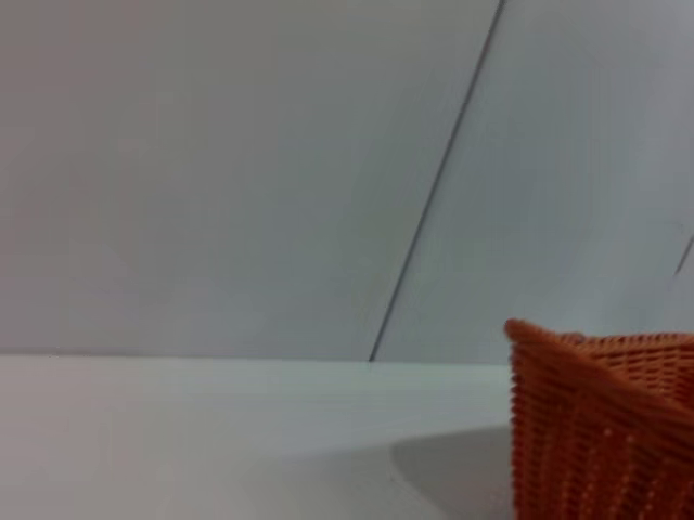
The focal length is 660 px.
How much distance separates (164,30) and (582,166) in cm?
32.9

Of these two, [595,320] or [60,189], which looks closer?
[60,189]

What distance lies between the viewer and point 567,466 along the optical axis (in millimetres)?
273

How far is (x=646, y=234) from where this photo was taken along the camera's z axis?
0.584 meters

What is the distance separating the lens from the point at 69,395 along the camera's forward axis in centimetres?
31.0

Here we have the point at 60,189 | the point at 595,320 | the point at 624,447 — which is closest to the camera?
the point at 624,447

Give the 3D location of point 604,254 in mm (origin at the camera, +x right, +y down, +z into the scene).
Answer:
(224, -7, 563)

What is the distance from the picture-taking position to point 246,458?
0.302 metres

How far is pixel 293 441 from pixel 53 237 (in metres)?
0.154

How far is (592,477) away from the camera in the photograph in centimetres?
26.3

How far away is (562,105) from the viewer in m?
0.465

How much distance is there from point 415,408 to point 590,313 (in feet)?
0.817

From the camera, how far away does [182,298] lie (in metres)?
0.370

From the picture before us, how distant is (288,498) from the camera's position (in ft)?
0.925

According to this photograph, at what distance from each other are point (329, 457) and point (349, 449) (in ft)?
0.060

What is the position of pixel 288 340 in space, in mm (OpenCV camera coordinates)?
(-33, 50, 424)

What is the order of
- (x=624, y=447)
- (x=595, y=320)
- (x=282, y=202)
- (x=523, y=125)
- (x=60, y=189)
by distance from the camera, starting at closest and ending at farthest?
(x=624, y=447)
(x=60, y=189)
(x=282, y=202)
(x=523, y=125)
(x=595, y=320)

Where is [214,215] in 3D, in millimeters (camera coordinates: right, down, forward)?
(-68, -26, 360)

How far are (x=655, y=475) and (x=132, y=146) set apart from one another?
266mm

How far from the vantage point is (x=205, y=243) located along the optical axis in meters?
0.364

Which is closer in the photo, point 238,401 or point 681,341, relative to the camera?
point 238,401

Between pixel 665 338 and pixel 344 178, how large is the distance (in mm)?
224

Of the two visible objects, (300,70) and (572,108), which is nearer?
(300,70)
